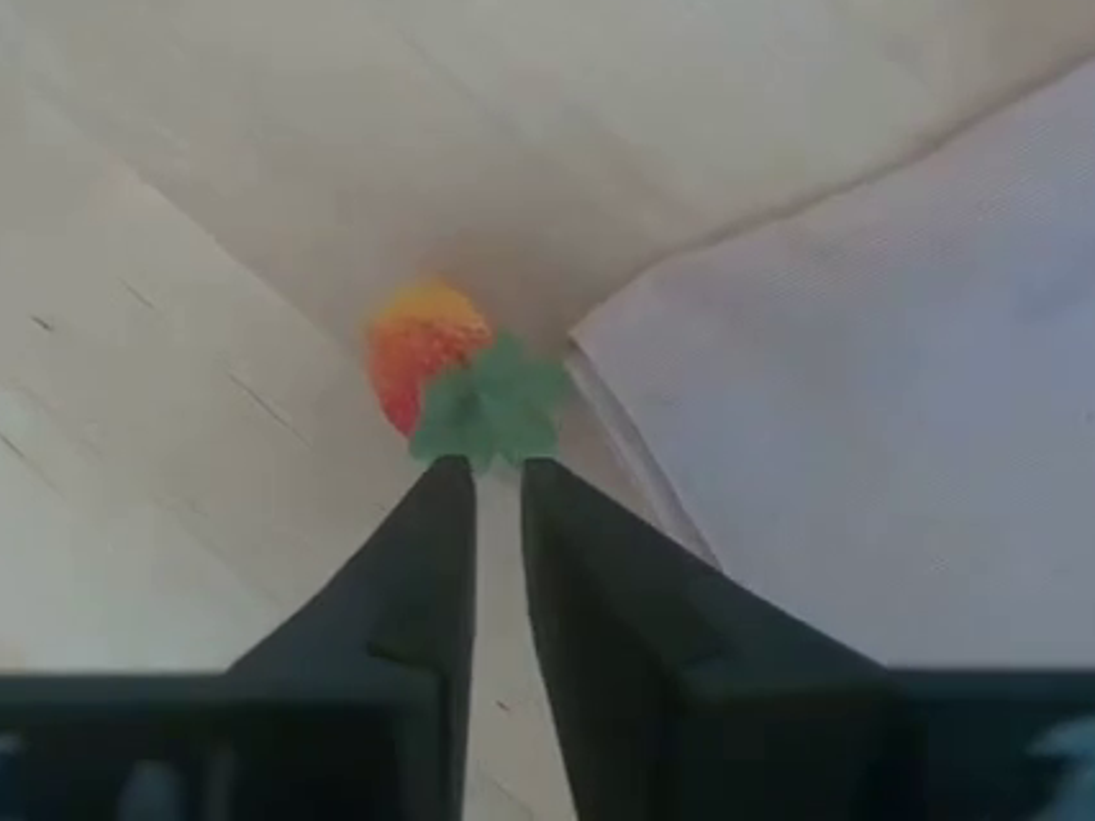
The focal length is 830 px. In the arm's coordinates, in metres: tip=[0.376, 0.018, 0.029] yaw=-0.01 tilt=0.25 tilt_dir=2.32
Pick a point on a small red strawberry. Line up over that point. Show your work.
Small red strawberry: at (424, 352)
Where the gripper would land: (534, 432)
Offset right in the picture ≈ -0.016 m
Offset up in the picture ≈ 0.015 m
Picture right, in the arm's axes = (cos(yaw), sin(yaw)) = (cos(-0.01), sin(-0.01)) = (1.000, -0.010)
Picture up, in the arm's axes = (-sin(yaw), cos(yaw)) = (0.010, 1.000)
Move = offset right · picture right + offset up · picture up = -0.016 · (1.000, -0.010) + 0.015 · (0.010, 1.000) = (-0.016, 0.015) m
Target = tip + move = (0.376, 0.018) + (-0.016, 0.015) = (0.360, 0.033) m
Length of the move = √((-0.016)² + 0.015²) = 0.022 m
Lined up before the move (within 0.02 m)? 0.022 ≥ 0.02, so no
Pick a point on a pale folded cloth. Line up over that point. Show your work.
Pale folded cloth: at (950, 360)
Where the gripper would land: (534, 432)
Offset right in the picture ≈ 0.063 m
Offset up in the picture ≈ 0.016 m
Picture right, in the arm's axes = (cos(yaw), sin(yaw)) = (cos(-0.01), sin(-0.01)) = (1.000, -0.010)
Picture up, in the arm's axes = (-sin(yaw), cos(yaw)) = (0.010, 1.000)
Move = offset right · picture right + offset up · picture up = 0.063 · (1.000, -0.010) + 0.016 · (0.010, 1.000) = (0.063, 0.015) m
Target = tip + move = (0.376, 0.018) + (0.063, 0.015) = (0.439, 0.033) m
Length of the move = √(0.063² + 0.015²) = 0.065 m
Lined up before the move (within 0.02 m)? 0.065 ≥ 0.02, so no
